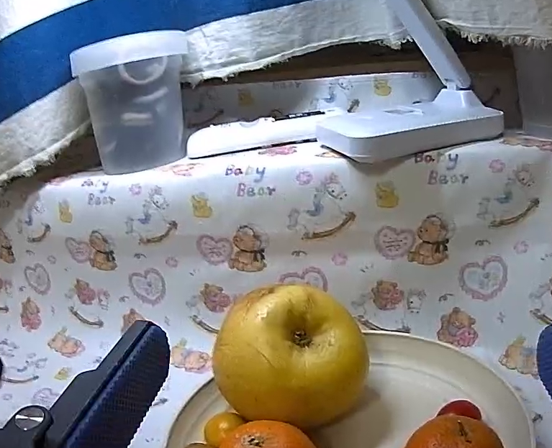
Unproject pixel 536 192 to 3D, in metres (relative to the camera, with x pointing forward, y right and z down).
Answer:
(0.267, 0.179, -0.020)

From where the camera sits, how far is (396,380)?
0.27 meters

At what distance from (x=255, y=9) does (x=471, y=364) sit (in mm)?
305

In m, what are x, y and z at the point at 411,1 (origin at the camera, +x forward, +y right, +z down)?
(0.269, 0.090, -0.155)

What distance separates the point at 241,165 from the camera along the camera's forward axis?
31.4 centimetres

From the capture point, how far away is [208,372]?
0.32 meters

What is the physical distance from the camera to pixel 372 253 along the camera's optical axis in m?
0.31

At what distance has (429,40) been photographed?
11.35 inches

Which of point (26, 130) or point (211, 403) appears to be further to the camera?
point (26, 130)

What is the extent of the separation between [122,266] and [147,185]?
0.08 m

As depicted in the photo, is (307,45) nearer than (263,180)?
No

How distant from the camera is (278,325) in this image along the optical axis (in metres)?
0.23

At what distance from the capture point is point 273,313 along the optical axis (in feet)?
0.75

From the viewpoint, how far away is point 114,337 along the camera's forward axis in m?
0.37

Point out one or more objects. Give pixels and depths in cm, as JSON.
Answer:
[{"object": "plate", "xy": [514, 401], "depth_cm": 20.2}, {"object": "white lamp", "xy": [413, 124], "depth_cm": 27.7}, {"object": "big yellow fruit", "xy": [292, 356], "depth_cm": 21.6}, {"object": "cloudy tub", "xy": [134, 110], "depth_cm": 33.1}]

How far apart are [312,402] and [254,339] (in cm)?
4.4

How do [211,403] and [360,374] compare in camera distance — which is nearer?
[360,374]

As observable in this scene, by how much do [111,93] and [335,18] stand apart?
205mm
